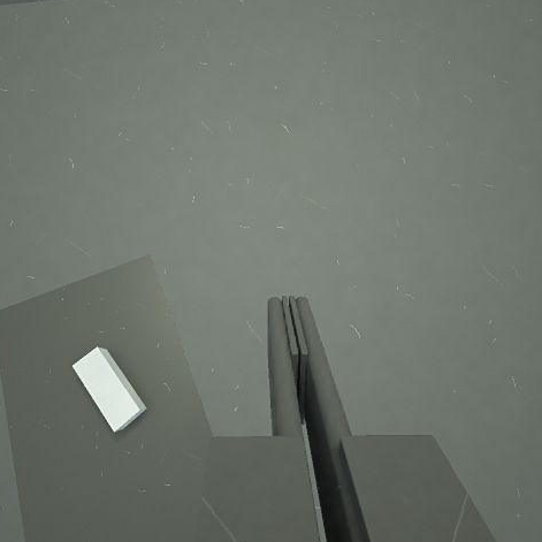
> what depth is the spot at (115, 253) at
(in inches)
17 in.
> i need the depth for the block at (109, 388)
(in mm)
358 mm.
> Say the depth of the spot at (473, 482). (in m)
0.39 m.
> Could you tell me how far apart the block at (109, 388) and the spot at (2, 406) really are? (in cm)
13 cm.
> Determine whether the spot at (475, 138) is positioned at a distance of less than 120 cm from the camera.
Yep.
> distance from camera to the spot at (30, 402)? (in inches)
15 in.
